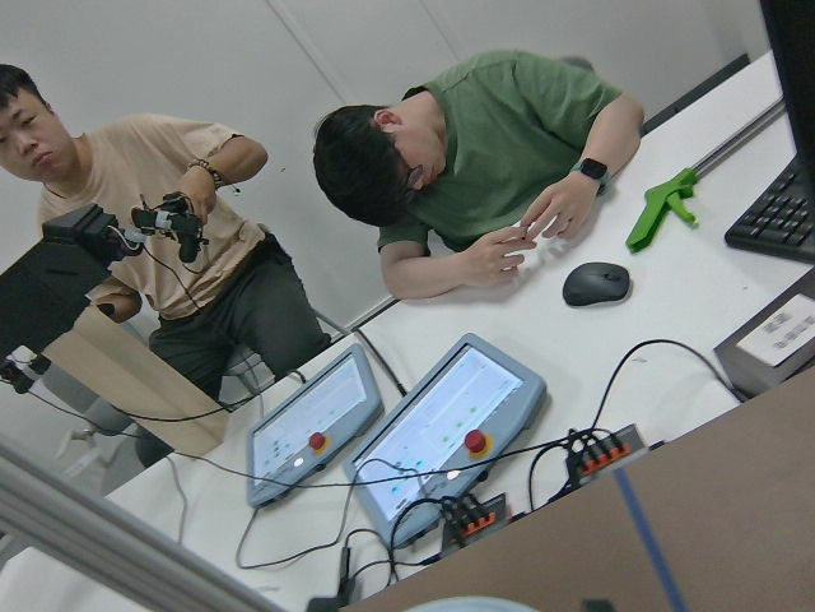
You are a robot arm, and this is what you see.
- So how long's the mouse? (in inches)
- Approx. 3.7 inches
